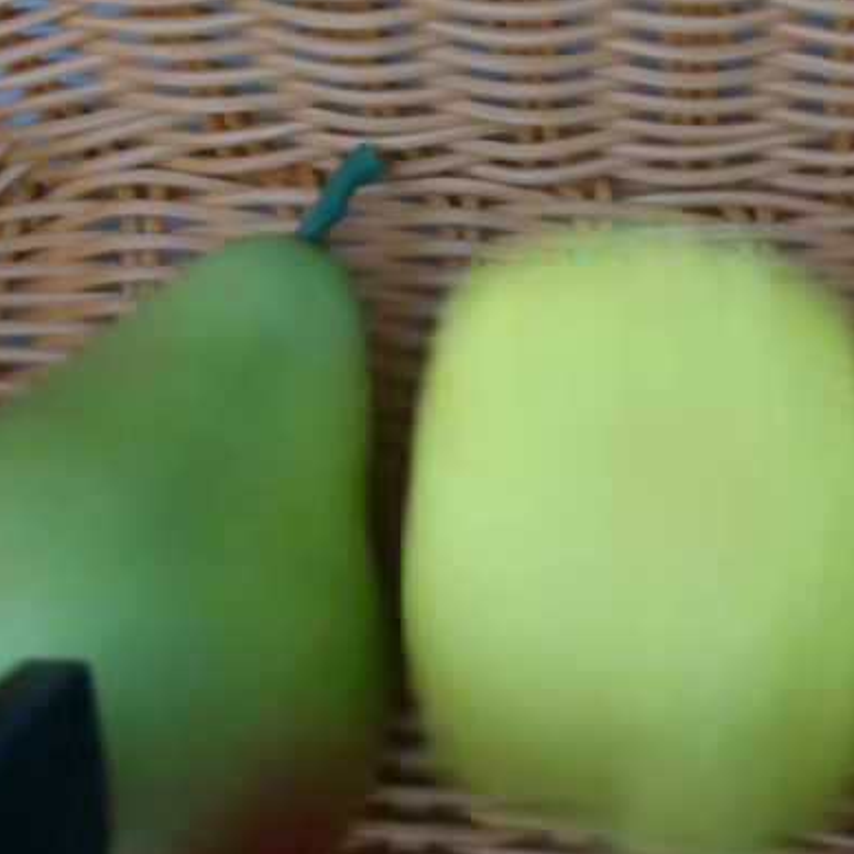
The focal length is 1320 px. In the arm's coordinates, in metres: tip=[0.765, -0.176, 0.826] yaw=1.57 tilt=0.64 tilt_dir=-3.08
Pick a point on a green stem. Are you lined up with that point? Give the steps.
Green stem: at (329, 207)
Spot straight below the gripper: (599, 714)
Error right in the image ~ -0.047 m
Error up in the image ~ 0.088 m
Image right, in the arm's axes = (cos(yaw), sin(yaw)) = (cos(1.57), sin(1.57)) = (0.001, 1.000)
Image up, in the arm's axes = (-sin(yaw), cos(yaw)) = (-1.000, 0.001)
Move = error right * image right + error up * image up = -0.047 * (0.001, 1.000) + 0.088 * (-1.000, 0.001) = (-0.088, -0.047) m
Target = tip + move = (0.765, -0.176) + (-0.088, -0.047) = (0.677, -0.223) m
Distance to move = sqrt((-0.088)**2 + (-0.047)**2) = 0.100 m
Lined up (within 0.02 m)? 0.100 >= 0.02, so no
